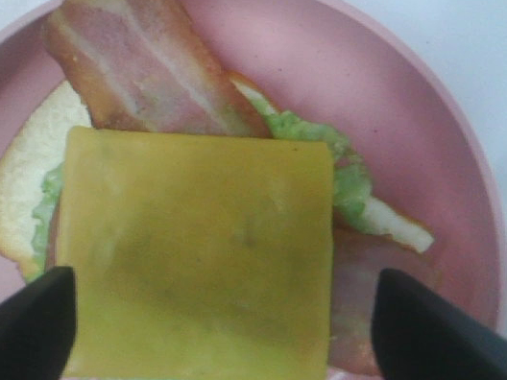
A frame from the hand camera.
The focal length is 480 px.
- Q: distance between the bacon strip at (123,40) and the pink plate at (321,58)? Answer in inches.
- ~2.8 inches
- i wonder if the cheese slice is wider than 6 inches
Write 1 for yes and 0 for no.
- 0
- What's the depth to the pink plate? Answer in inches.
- ~6.9 inches
